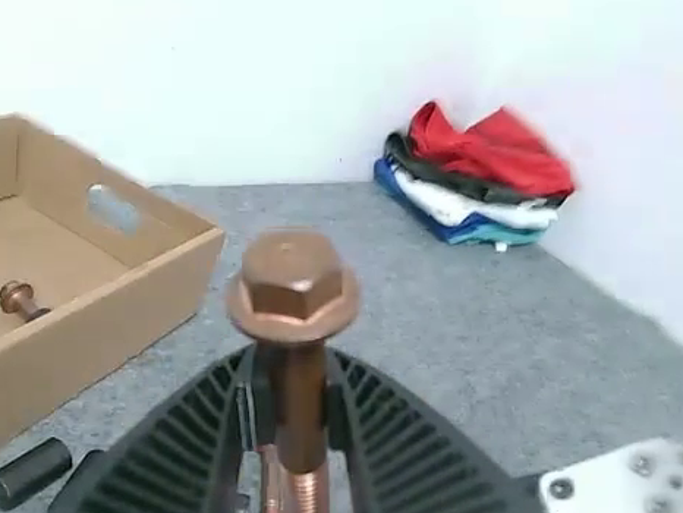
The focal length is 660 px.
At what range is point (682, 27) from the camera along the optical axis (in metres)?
0.650

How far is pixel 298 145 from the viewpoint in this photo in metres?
0.692

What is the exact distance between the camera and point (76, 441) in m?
0.341

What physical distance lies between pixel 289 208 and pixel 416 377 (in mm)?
240

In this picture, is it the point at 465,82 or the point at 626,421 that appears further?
the point at 465,82

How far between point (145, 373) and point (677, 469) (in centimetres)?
31.4

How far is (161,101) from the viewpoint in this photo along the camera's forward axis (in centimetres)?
56.9

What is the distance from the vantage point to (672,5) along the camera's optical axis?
2.146 feet

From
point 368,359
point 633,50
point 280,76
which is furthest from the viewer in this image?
point 633,50

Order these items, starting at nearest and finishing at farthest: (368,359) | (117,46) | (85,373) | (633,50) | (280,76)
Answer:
1. (85,373)
2. (368,359)
3. (117,46)
4. (280,76)
5. (633,50)

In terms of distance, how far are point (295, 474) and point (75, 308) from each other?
229mm

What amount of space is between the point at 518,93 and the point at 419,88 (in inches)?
4.88

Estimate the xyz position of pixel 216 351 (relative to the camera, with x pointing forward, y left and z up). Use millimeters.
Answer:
(435, 83, -62)

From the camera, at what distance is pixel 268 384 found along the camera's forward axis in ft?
0.382

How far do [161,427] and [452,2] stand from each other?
0.699 m

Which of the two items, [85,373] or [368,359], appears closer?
[85,373]

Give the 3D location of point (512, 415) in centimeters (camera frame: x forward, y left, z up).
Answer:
(48.5, -12.4, -11.6)

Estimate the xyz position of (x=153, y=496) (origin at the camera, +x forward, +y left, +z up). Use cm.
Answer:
(9.0, 2.6, -3.3)

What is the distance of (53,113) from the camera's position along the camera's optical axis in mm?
516

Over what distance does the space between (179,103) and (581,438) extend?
426 millimetres

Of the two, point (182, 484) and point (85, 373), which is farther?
point (85, 373)

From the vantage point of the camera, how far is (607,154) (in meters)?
0.720

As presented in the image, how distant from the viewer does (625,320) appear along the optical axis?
686 mm
